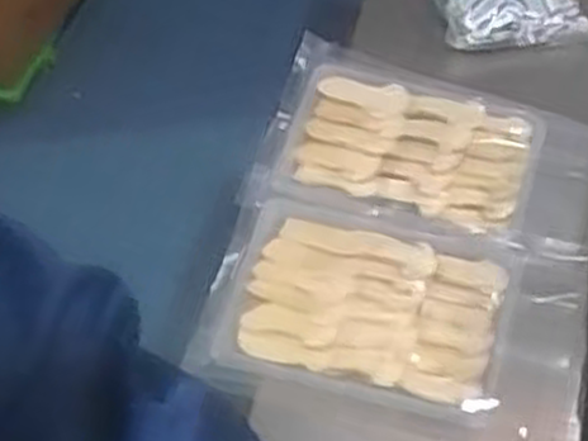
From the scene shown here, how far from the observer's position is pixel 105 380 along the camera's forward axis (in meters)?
0.400

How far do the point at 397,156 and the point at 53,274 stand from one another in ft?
1.558

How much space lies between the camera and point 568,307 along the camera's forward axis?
2.500 feet

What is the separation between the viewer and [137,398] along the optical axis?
0.400 meters

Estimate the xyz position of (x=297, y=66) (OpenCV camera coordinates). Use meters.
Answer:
(0.003, -0.140, 0.908)

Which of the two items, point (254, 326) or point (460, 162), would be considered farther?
point (460, 162)

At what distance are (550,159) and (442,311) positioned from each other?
19.1 cm

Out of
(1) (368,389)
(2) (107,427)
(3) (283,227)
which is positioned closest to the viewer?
(2) (107,427)

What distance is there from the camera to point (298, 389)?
0.725 m

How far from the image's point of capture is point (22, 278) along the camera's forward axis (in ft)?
1.313

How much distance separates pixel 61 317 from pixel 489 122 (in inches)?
21.09

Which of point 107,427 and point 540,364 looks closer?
point 107,427

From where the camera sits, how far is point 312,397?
0.723 meters

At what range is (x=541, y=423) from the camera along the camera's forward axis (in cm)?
70.6

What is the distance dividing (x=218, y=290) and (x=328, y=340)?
9.7 cm

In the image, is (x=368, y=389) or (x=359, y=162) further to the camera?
(x=359, y=162)

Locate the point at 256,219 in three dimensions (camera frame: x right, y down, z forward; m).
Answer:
(-0.030, -0.001, 0.803)

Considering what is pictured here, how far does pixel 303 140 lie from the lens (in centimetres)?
86.5

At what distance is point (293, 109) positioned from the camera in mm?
885

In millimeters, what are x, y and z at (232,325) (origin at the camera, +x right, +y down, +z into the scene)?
(-46, 78, 753)

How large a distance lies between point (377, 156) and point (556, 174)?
0.150m

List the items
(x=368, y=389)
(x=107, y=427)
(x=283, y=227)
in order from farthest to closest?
(x=283, y=227) > (x=368, y=389) > (x=107, y=427)

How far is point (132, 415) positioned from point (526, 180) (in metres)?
0.508
